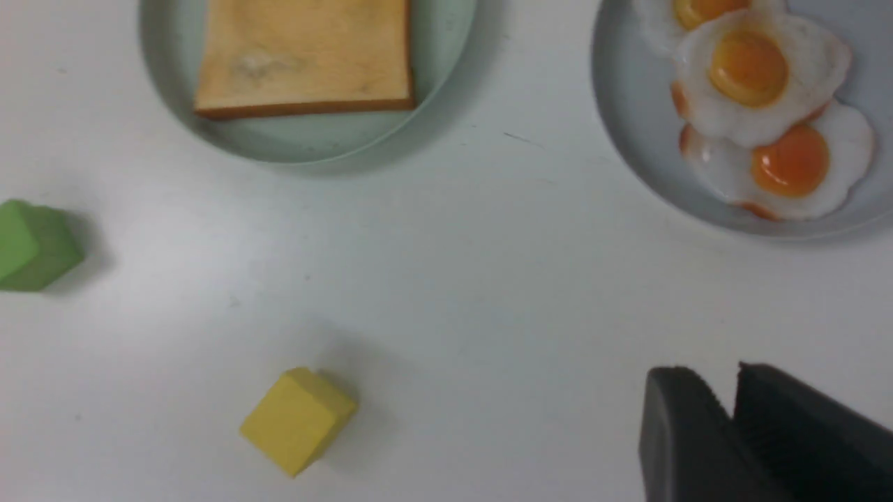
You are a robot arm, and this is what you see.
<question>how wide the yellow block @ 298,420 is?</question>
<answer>0.047m.</answer>
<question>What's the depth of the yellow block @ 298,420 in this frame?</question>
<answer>0.300m.</answer>
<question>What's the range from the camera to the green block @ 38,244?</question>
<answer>0.325m.</answer>
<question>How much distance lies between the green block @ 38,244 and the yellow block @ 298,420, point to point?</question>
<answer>0.165m.</answer>
